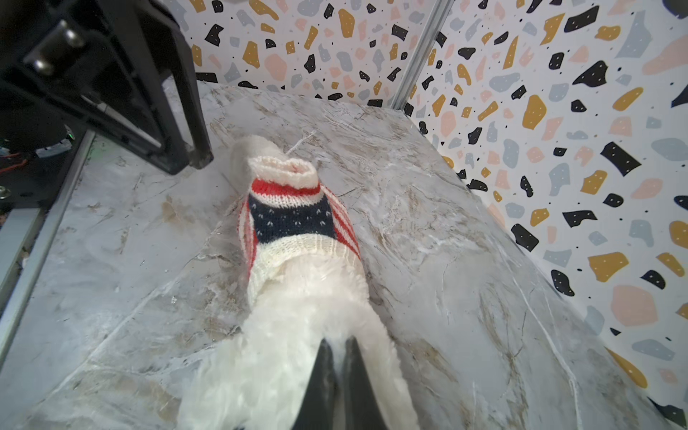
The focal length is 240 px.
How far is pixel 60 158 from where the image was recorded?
0.304 metres

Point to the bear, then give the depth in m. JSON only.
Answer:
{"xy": [309, 297], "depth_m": 0.120}

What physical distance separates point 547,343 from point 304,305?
433mm

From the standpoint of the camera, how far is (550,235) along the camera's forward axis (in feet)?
1.588

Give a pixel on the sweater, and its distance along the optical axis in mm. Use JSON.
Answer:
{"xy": [294, 219], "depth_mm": 155}

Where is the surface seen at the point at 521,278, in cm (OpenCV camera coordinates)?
(33.0, 11.4, 43.6)

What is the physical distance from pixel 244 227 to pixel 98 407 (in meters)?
0.177

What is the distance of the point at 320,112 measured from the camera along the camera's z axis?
1.987 ft

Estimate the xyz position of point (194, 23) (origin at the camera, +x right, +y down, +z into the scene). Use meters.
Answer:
(-0.308, -0.378, 0.520)

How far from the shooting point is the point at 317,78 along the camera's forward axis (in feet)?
2.257

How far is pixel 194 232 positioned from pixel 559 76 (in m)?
0.672

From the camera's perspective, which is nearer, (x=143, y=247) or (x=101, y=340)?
(x=101, y=340)

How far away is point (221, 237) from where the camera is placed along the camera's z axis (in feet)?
1.023

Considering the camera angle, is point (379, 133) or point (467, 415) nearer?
point (467, 415)

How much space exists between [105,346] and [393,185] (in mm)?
461

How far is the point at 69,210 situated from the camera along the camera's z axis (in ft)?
0.906

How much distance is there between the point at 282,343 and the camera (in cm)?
10.5

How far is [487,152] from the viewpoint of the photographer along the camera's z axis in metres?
0.584

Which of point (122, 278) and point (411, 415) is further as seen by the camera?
point (122, 278)
